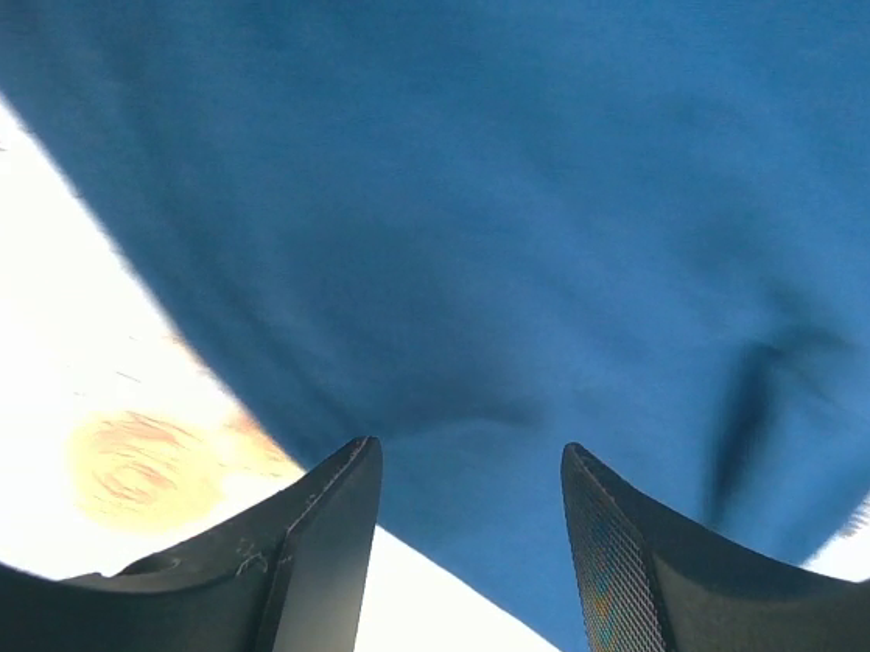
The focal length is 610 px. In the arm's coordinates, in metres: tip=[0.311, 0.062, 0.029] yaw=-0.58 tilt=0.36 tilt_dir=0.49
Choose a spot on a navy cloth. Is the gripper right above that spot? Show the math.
Navy cloth: pixel (531, 187)
Where the gripper would land: (456, 415)
Gap right in the picture ≈ 0.017 m
Gap up in the picture ≈ 0.060 m
Picture right, in the arm's axes = (cos(yaw), sin(yaw)) = (cos(-0.58), sin(-0.58)) = (0.836, -0.548)
Picture up, in the arm's axes = (-sin(yaw), cos(yaw)) = (0.548, 0.836)
Move = gap right × picture right + gap up × picture up = 0.017 × (0.836, -0.548) + 0.060 × (0.548, 0.836) = (0.047, 0.041) m
Goal = tip + move = (0.311, 0.062) + (0.047, 0.041) = (0.358, 0.103) m
Distance to move = √(0.047² + 0.041²) = 0.062 m
Lined up (within 0.02 m)? 0.062 ≥ 0.02, so no
